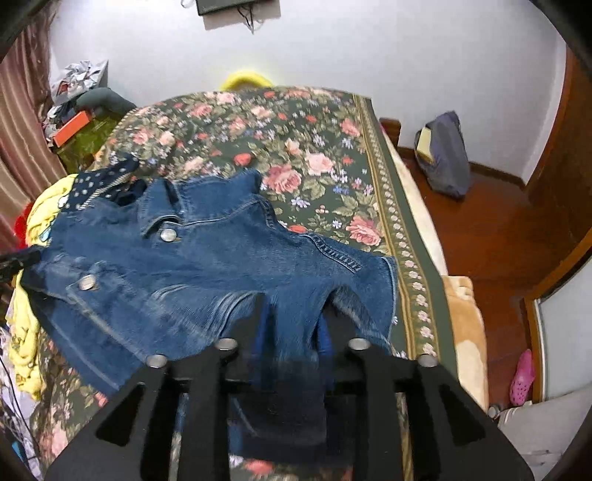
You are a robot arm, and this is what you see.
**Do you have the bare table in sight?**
no

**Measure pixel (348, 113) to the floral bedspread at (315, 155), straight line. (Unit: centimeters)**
~19.0 cm

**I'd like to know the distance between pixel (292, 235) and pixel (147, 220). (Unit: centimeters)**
Looks like 18.5 cm.

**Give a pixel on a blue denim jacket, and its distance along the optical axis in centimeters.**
(207, 259), 22.6 cm

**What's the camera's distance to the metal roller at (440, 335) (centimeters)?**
I can't find the metal roller in this picture.

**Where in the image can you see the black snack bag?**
I don't see any black snack bag in this image.

